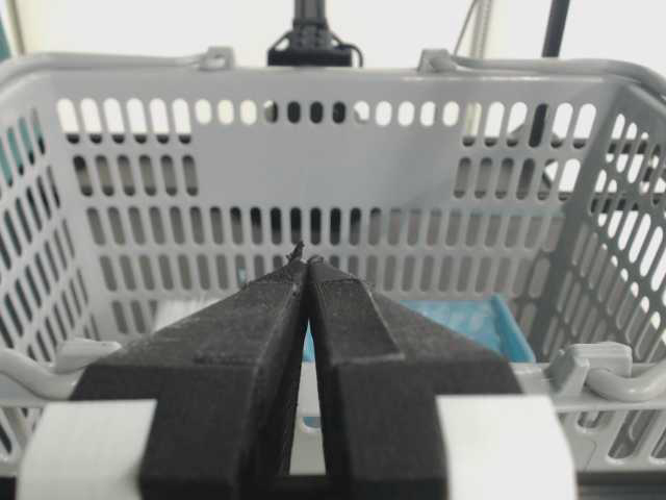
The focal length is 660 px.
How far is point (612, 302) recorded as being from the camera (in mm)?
466

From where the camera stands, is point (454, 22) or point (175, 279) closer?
point (175, 279)

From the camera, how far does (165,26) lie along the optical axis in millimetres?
1159

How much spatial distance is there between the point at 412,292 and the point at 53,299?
28.7cm

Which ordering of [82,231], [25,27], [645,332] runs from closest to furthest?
[645,332] → [82,231] → [25,27]

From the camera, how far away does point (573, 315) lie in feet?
1.707

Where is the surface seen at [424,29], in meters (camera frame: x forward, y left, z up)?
(1.173, -0.183, 0.383)

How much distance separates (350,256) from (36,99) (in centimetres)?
27.0

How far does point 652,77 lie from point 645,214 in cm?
9.2

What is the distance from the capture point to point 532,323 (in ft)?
1.908

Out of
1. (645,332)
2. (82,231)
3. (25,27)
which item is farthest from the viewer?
(25,27)

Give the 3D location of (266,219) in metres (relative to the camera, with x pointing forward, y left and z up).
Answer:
(0.530, 0.043, 0.021)

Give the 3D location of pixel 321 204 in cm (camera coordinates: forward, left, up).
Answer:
(52.1, 0.0, 3.2)

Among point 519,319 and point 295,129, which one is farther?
point 519,319

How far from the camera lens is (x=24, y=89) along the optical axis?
1.366 feet

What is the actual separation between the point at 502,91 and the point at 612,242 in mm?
135

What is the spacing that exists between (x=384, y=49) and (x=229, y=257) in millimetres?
763

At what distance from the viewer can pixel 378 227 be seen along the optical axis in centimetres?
55.4

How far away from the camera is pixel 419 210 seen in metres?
0.538

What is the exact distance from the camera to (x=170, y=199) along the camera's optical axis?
519 millimetres

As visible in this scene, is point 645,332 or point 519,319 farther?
point 519,319

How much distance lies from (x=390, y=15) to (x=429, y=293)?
736 millimetres

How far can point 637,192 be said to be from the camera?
452 millimetres
